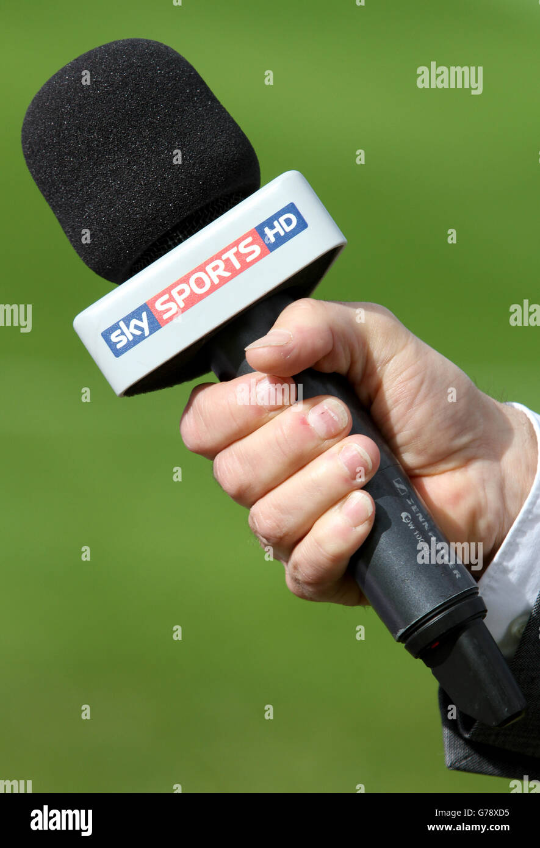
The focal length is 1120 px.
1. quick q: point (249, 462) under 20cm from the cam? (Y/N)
N
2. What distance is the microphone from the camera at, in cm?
approx. 39.1cm
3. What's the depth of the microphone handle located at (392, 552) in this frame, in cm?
approx. 38.8cm
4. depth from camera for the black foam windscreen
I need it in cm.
approx. 40.8cm
